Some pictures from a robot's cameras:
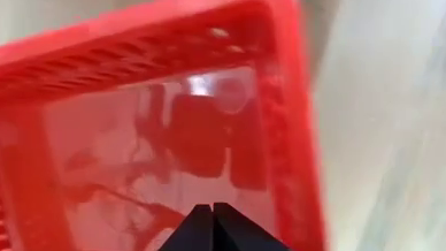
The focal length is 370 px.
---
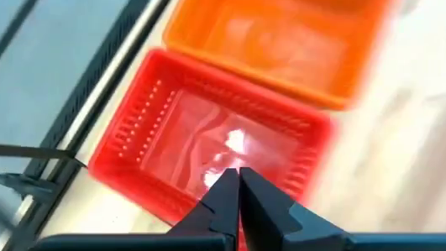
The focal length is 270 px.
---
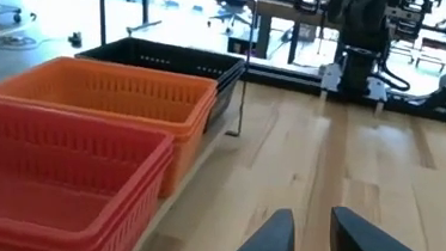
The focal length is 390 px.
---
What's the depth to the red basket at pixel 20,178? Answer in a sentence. Its depth is about 306 mm.
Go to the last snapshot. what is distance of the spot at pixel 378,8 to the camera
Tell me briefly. About 522 mm.
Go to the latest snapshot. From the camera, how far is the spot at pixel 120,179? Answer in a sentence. The depth is 282 mm.
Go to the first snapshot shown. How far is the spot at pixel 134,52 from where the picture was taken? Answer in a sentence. Its depth is about 125 mm.
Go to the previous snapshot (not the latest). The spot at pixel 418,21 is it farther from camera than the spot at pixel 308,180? Yes
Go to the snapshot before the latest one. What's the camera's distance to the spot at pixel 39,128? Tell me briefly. 1352 mm.
